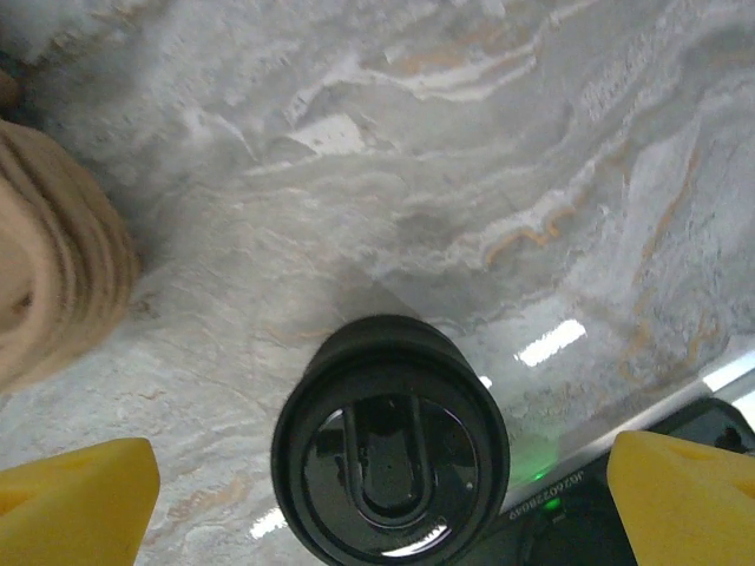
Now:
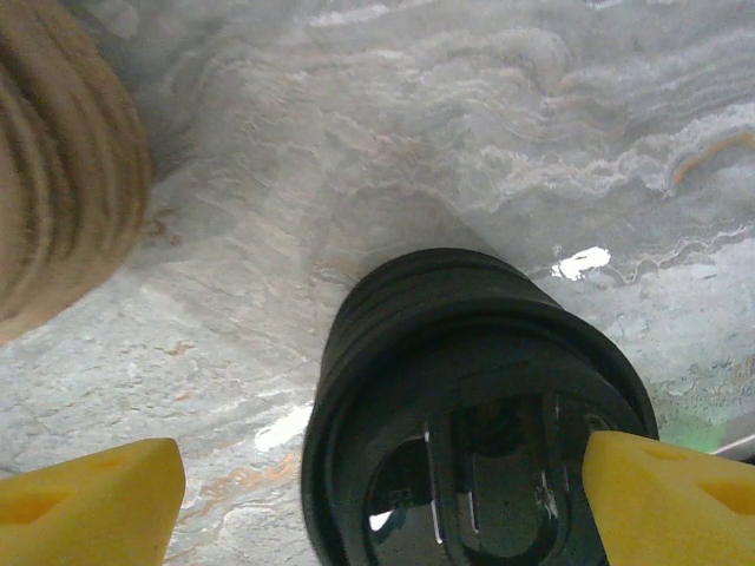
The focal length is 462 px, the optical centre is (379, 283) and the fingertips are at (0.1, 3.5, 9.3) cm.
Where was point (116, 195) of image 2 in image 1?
[112, 283]
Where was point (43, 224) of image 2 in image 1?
[69, 300]
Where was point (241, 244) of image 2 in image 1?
[200, 316]
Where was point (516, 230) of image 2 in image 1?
[385, 300]
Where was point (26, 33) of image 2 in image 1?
[68, 196]
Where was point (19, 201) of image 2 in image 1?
[59, 288]
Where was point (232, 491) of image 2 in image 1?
[193, 511]
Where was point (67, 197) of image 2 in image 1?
[84, 286]
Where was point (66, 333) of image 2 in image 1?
[74, 385]
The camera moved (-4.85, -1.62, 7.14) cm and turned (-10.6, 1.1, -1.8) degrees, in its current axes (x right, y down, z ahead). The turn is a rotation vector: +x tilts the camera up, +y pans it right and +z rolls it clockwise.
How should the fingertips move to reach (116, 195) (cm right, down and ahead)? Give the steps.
Match in image 1: (112, 283)
Lens distortion: small
With the camera's turn undone = (112, 283) rotated by (10.6, -1.1, 1.8) degrees = (96, 187)
Shift in x = 96 - 116 = -20 px
Pixels from centre = 96 - 379 = -283 px
Depth = (focal length * move right - pixels from centre * move ahead) / shift = (462 * (-4.85) - (-283) * 7.14) / (-20) = (-2240.7 - (-2020.62)) / (-20) = -220.08 / (-20) = 11.0 cm
Right of the camera = (x - centre x) * depth / focal length = (116 - 379) * 11.0 / 462 = -6.3 cm
Down from the camera = (y - centre y) * depth / focal length = (195 - 283) * 11.0 / 462 = -2.1 cm
Offset = (right, down, depth) - fingertips = (-6.3, -2.1, 11.0) - (0.1, 3.5, 9.3) = (-6.4, -5.6, 1.7) cm
Between the fingers? no
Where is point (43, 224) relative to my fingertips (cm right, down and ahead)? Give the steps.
Match in image 1: (69, 300)
Lens distortion: small
With the camera's turn undone = (69, 300) rotated by (10.6, -1.1, 1.8) degrees = (53, 203)
Shift in y = 203 - 224 = -21 px
Pixels from centre = 203 - 283 = -80 px
Depth = (focal length * move down - pixels from centre * move ahead) / shift = (462 * (-1.62) - (-80) * 7.14) / (-21) = (-748.44 - (-571.2)) / (-21) = -177.24 / (-21) = 8.4 cm
Right of the camera = (x - centre x) * depth / focal length = (43 - 379) * 8.4 / 462 = -6.1 cm
Down from the camera = (y - centre y) * depth / focal length = (224 - 283) * 8.4 / 462 = -1.1 cm
Offset = (right, down, depth) - fingertips = (-6.1, -1.1, 8.4) - (0.1, 3.5, 9.3) = (-6.2, -4.6, -0.9) cm
Between the fingers? no
